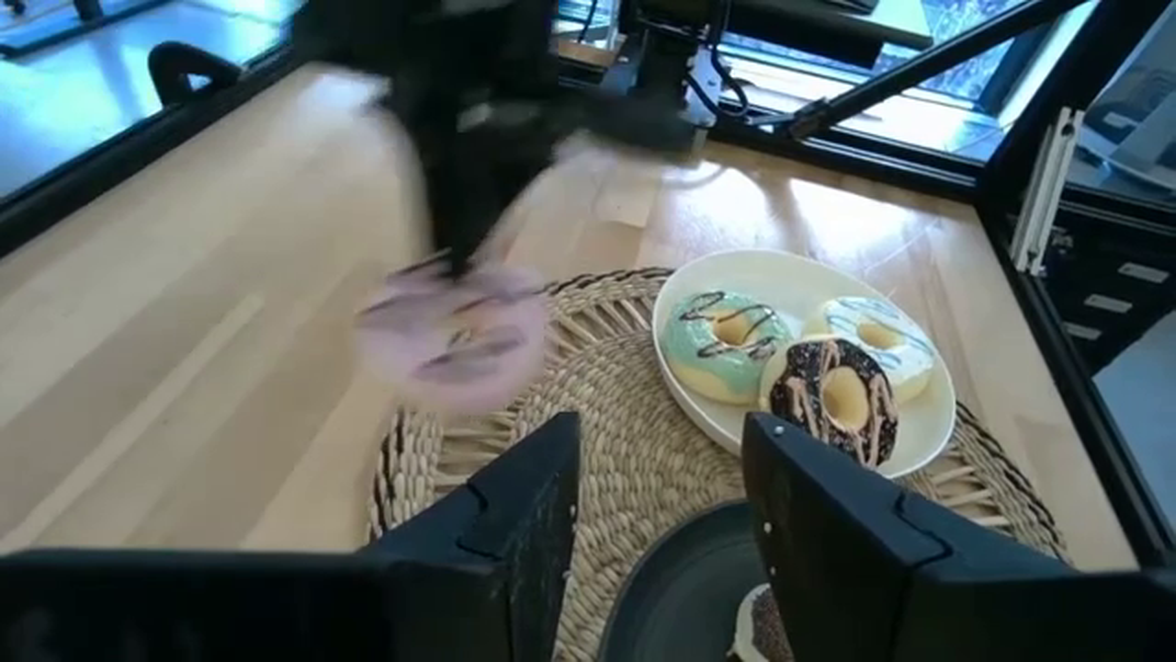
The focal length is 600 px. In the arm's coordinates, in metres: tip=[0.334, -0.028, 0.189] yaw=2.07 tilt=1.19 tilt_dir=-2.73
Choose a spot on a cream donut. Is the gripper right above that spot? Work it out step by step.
Cream donut: at (864, 320)
Where the gripper would land: below the image
Gap right in the image ≈ 0.195 m
Gap up in the image ≈ 0.225 m
Image right, in the arm's axes = (cos(yaw), sin(yaw)) = (cos(2.07), sin(2.07)) = (-0.479, 0.878)
Image up, in the arm's axes = (-sin(yaw), cos(yaw)) = (-0.878, -0.479)
Move = gap right * image right + gap up * image up = 0.195 * (-0.479, 0.878) + 0.225 * (-0.878, -0.479) = (-0.291, 0.063) m
Goal = tip + move = (0.334, -0.028) + (-0.291, 0.063) = (0.043, 0.035) m
Length of the move = sqrt((-0.291)^2 + 0.063^2) = 0.298 m
Lined up (within 0.02 m)? 0.298 >= 0.02, so no
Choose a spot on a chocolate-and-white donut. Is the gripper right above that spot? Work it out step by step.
Chocolate-and-white donut: at (827, 392)
Where the gripper would land: below the image
Gap right in the image ≈ 0.145 m
Gap up in the image ≈ 0.152 m
Image right, in the arm's axes = (cos(yaw), sin(yaw)) = (cos(2.07), sin(2.07)) = (-0.479, 0.878)
Image up, in the arm's axes = (-sin(yaw), cos(yaw)) = (-0.878, -0.479)
Move = gap right * image right + gap up * image up = 0.145 * (-0.479, 0.878) + 0.152 * (-0.878, -0.479) = (-0.203, 0.055) m
Goal = tip + move = (0.334, -0.028) + (-0.203, 0.055) = (0.131, 0.027) m
Length of the move = sqrt((-0.203)^2 + 0.055^2) = 0.210 m
Lined up (within 0.02 m)? 0.210 >= 0.02, so no
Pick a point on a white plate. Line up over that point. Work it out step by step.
White plate: at (781, 278)
Where the gripper would land: below the image
Gap right in the image ≈ 0.160 m
Gap up in the image ≈ 0.285 m
Image right, in the arm's axes = (cos(yaw), sin(yaw)) = (cos(2.07), sin(2.07)) = (-0.479, 0.878)
Image up, in the arm's axes = (-sin(yaw), cos(yaw)) = (-0.878, -0.479)
Move = gap right * image right + gap up * image up = 0.160 * (-0.479, 0.878) + 0.285 * (-0.878, -0.479) = (-0.327, 0.004) m
Goal = tip + move = (0.334, -0.028) + (-0.327, 0.004) = (0.007, -0.024) m
Length of the move = sqrt((-0.327)^2 + 0.004^2) = 0.327 m
Lined up before moving (within 0.02 m)? 0.327 >= 0.02, so no
